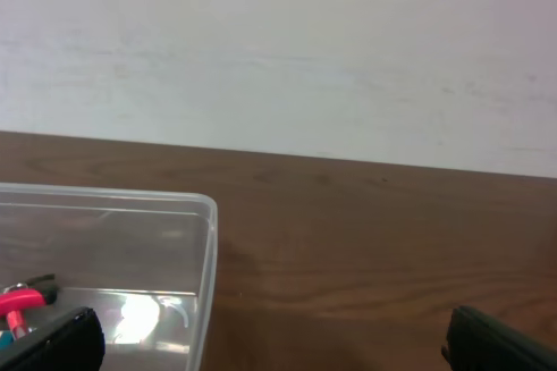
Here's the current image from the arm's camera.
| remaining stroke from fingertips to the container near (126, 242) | 18.6 centimeters |
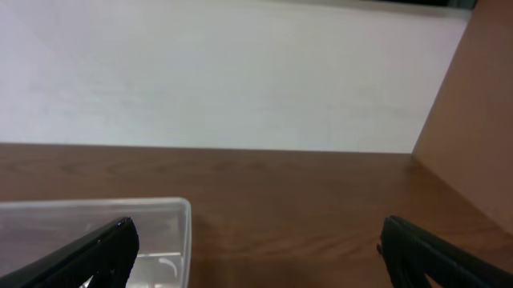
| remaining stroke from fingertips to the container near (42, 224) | 18.5 centimeters |
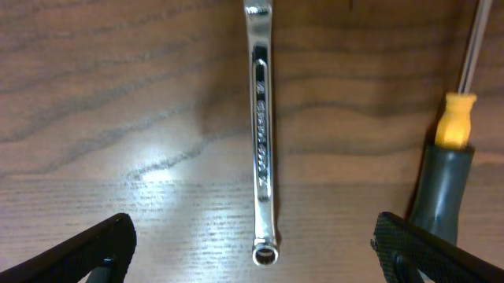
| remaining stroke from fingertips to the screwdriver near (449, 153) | 3.0 centimeters |
